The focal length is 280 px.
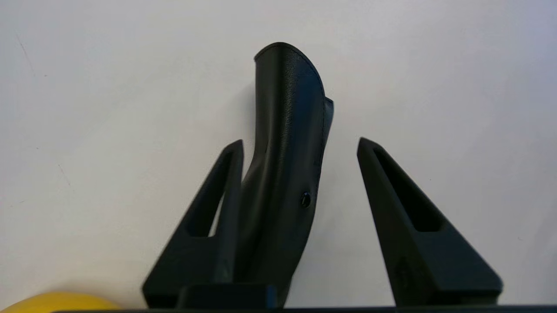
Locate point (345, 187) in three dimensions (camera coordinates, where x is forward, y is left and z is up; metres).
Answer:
(0.225, -0.050, -0.022)

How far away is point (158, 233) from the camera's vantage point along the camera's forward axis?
0.19m

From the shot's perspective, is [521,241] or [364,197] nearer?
[364,197]

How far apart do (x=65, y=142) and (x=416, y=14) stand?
1.043 ft

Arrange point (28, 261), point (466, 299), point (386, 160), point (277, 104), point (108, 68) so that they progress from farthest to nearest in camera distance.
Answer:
point (108, 68)
point (28, 261)
point (277, 104)
point (386, 160)
point (466, 299)

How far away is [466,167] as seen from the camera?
0.25m

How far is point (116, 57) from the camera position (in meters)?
0.20

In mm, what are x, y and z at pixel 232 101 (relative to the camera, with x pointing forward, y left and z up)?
(217, 39, 46)

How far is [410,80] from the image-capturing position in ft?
0.84

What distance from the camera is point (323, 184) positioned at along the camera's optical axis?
222 millimetres

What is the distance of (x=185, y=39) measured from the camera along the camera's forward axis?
0.22 m

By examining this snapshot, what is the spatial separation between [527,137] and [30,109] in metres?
0.42

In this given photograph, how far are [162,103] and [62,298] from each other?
0.13 metres

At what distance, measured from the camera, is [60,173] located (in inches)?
7.26

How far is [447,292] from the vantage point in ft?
0.23

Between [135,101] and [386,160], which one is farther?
[135,101]

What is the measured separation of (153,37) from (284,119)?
139 mm
